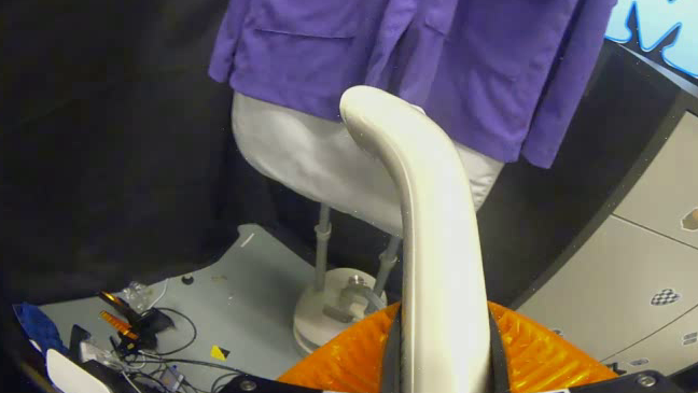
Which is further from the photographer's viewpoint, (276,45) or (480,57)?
(276,45)

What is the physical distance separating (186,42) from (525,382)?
0.92 meters

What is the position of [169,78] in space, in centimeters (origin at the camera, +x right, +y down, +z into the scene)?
(-46.5, -30.4, 75.0)

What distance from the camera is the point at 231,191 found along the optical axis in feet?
3.69

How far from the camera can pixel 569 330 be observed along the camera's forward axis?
450mm

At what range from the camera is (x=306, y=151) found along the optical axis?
0.38 metres

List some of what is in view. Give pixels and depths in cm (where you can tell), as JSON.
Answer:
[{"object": "round stand", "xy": [332, 308]}, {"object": "grey mannequin torso", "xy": [306, 158], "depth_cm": 38.5}, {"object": "garment steamer", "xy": [434, 261], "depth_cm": 11.6}]

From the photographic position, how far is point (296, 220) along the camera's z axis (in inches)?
52.41

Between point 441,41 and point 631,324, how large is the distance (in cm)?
54.1

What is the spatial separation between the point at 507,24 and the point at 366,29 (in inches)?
4.78

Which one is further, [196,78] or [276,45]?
[196,78]

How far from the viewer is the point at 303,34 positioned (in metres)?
0.31

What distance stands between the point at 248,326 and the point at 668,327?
1.21 metres

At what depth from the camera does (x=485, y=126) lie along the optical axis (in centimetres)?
28.5

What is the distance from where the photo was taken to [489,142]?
29.3 centimetres

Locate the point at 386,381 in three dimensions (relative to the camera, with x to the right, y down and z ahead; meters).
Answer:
(0.006, 0.060, 0.086)

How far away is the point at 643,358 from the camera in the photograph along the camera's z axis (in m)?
0.43

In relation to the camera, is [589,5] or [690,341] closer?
[589,5]
